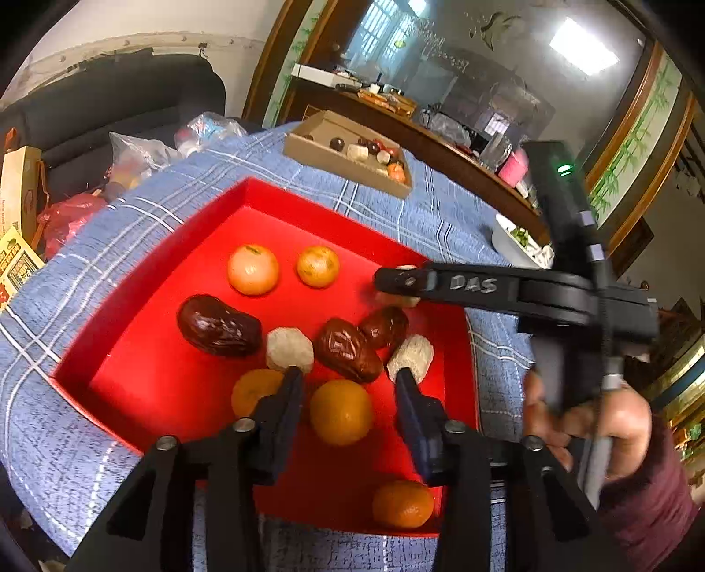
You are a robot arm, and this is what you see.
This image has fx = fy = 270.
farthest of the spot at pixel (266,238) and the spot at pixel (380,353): the spot at pixel (266,238)
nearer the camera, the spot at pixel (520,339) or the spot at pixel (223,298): the spot at pixel (223,298)
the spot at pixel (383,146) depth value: 52.3 centimetres
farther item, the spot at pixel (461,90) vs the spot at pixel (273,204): the spot at pixel (461,90)
